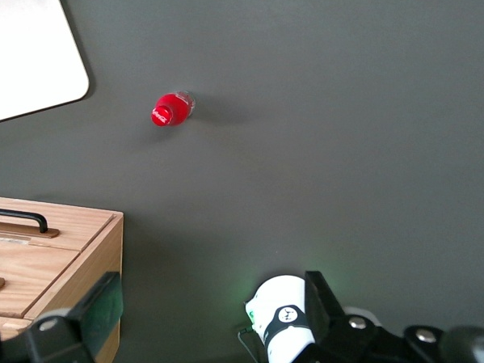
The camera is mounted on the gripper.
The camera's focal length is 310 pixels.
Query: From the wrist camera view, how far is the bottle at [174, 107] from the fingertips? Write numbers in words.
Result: Thirty-six centimetres.
